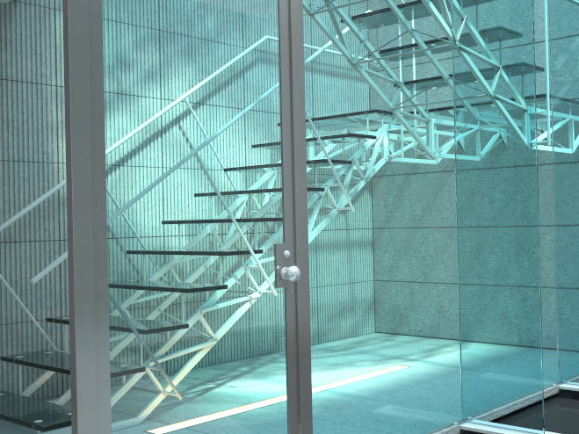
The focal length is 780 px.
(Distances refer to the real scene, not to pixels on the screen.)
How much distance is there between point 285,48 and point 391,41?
0.60 m

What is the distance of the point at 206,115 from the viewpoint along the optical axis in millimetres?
2343

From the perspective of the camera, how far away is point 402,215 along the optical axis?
9.92 feet

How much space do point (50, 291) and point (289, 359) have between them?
200cm

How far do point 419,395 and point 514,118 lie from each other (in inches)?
46.6

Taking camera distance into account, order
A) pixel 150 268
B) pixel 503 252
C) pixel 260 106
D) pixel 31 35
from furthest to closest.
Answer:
pixel 31 35 → pixel 503 252 → pixel 260 106 → pixel 150 268

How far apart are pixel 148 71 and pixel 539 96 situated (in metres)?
2.37

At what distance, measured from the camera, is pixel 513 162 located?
3.11m

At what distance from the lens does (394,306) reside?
297 centimetres

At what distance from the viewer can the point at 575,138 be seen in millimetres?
3886

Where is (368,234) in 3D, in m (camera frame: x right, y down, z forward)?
(0.29, 0.06, 2.87)

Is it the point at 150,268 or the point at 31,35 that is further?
the point at 31,35

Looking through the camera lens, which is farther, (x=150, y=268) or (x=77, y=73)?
(x=150, y=268)

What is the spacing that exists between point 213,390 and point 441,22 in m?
1.84

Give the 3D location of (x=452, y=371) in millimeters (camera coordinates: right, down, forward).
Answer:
(686, 652, 3250)

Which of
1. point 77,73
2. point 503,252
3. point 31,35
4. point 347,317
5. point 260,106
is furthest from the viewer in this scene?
point 31,35

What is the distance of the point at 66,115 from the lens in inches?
79.9

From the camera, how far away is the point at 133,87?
2.16 m

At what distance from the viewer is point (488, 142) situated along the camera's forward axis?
3.19 metres

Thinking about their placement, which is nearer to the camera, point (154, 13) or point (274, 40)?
point (154, 13)

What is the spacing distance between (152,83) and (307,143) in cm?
64

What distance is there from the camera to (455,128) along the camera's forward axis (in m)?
3.30

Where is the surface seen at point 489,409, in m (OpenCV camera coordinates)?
(0.84, 0.81, 3.20)
